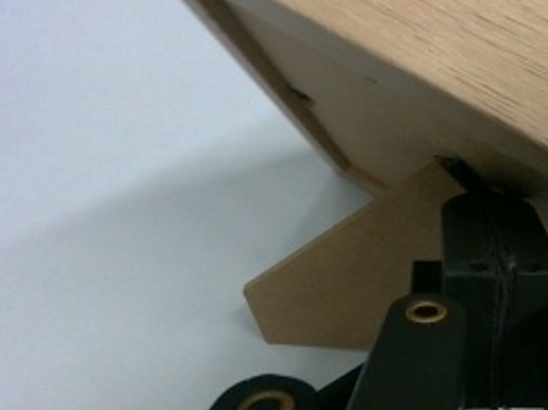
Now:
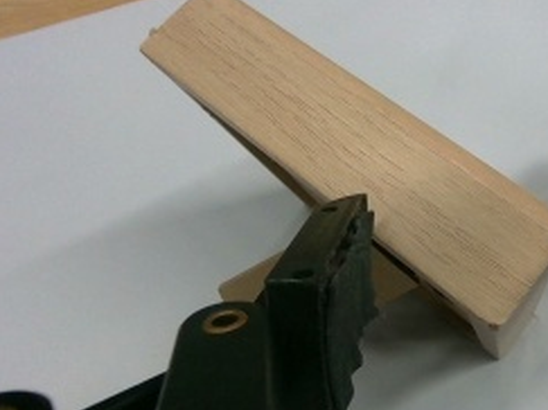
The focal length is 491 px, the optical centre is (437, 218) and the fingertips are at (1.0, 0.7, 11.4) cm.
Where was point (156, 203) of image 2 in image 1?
[153, 175]
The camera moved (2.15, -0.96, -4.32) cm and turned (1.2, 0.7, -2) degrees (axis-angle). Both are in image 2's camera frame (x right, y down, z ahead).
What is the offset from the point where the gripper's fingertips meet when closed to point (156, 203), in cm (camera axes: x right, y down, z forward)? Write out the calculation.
In image 1: (153, 175)
Lens distortion: small
With the camera's turn undone = (153, 175) rotated by (-1.2, -0.7, 2) degrees = (147, 175)
Parallax in y = 175 - 203 = -28 px
Pixels from centre = 175 - 218 = -43 px
Depth = (focal length * move down - pixels from centre * move ahead) / parallax = (491 * (-0.96) - (-43) * (-4.32)) / (-28) = (-471.36 - 185.76) / (-28) = -657.12 / (-28) = 23.5 cm
Right of the camera ~ -13.6 cm
Down from the camera ~ -0.7 cm
Offset = (right, down, depth) - fingertips = (-13.6, -0.7, 23.5) - (1.0, 0.7, 11.4) = (-14.6, -1.4, 12.1) cm
Between the fingers? no
